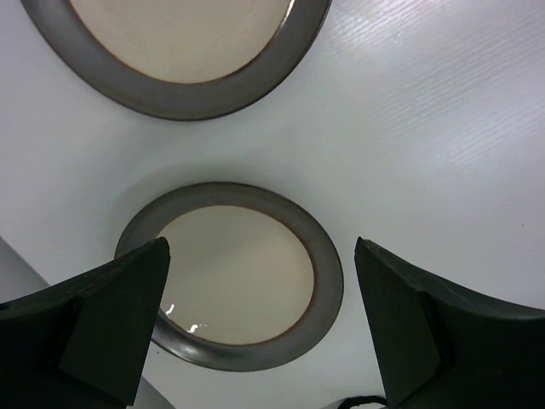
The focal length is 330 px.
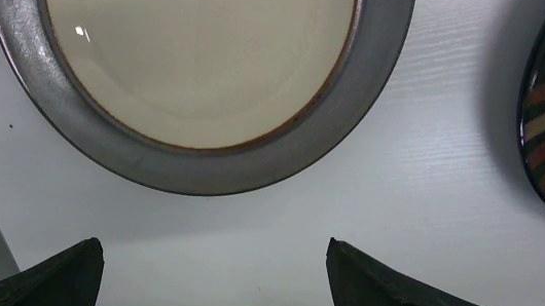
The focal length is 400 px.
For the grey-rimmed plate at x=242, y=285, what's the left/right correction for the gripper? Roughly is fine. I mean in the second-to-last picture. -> 27 mm left.
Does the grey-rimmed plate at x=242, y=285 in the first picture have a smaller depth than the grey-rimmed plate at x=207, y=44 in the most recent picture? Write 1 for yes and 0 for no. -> 0
